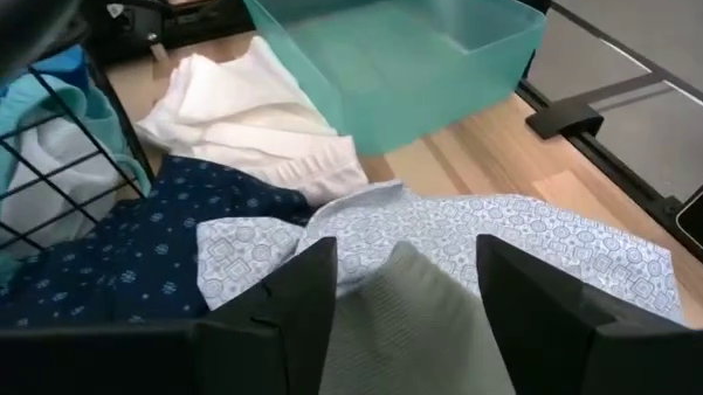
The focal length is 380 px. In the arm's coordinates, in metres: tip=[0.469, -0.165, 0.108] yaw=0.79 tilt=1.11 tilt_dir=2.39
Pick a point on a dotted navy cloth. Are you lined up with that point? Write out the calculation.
Dotted navy cloth: pixel (118, 276)
Spot straight below the gripper: (411, 268)
Gap right in the image: about -0.112 m
Gap up in the image: about 0.013 m (as if seen from straight overhead; perspective puts the point's pixel below the landing spot)
Image right, in the arm's axes = (cos(yaw), sin(yaw)) = (cos(0.79), sin(0.79)) = (0.704, 0.710)
Image up, in the arm's axes = (-sin(yaw), cos(yaw)) = (-0.710, 0.704)
Move = gap right * image right + gap up * image up = -0.112 * (0.704, 0.710) + 0.013 * (-0.710, 0.704) = (-0.088, -0.070) m
New position = tip + move = (0.469, -0.165) + (-0.088, -0.070) = (0.381, -0.235) m
Length of the move = sqrt((-0.088)^2 + (-0.070)^2) = 0.112 m
Lined up (within 0.02 m)? 0.112 >= 0.02, so no
